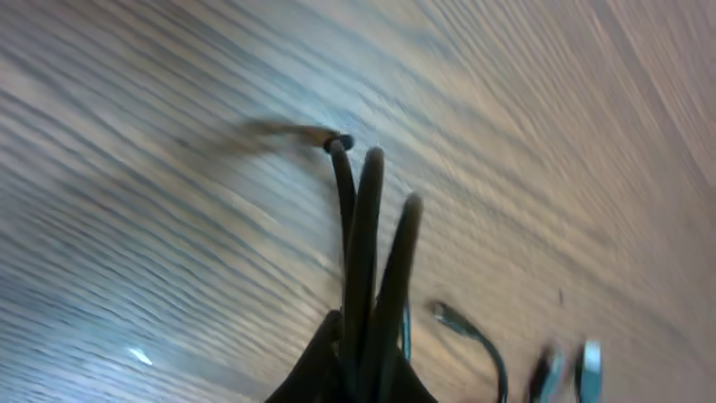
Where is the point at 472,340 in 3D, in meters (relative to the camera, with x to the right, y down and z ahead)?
(0.073, 0.089, 0.232)

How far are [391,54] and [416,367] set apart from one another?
178 mm

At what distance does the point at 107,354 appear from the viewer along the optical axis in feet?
0.508

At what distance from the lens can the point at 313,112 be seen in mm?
164

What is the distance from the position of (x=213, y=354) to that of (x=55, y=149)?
0.356 feet

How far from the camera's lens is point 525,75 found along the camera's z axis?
20.1 centimetres

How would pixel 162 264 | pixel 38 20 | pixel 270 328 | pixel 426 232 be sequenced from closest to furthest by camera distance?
pixel 38 20 < pixel 162 264 < pixel 270 328 < pixel 426 232

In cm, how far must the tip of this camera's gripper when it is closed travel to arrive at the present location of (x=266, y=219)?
8.6

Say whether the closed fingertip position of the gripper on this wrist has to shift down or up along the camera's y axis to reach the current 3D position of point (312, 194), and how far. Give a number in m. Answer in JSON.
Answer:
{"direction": "up", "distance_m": 0.037}

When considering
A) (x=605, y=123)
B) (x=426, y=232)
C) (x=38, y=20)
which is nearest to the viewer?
(x=38, y=20)

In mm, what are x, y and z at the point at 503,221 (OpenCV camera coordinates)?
(87, 11, 219)

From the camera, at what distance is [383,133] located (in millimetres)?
178

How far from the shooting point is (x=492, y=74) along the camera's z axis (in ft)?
0.634

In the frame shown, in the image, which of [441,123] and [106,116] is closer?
[106,116]

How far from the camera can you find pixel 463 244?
0.695 feet

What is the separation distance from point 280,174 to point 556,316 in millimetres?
221

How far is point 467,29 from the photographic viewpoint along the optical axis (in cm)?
18.2

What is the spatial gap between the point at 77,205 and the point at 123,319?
5.2cm

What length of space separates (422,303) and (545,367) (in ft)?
0.432

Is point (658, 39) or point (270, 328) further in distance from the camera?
point (658, 39)

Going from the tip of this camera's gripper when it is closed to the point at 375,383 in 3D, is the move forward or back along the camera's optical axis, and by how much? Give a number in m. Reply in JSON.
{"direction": "back", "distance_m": 0.034}

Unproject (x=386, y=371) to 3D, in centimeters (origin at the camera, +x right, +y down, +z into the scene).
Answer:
(0.5, 2.9, 6.3)

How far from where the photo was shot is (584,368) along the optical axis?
284 mm

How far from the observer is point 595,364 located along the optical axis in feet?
0.948

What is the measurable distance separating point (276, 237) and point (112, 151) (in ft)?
0.244

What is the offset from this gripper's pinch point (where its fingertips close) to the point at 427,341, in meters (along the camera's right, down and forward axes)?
(0.043, 0.051, 0.124)
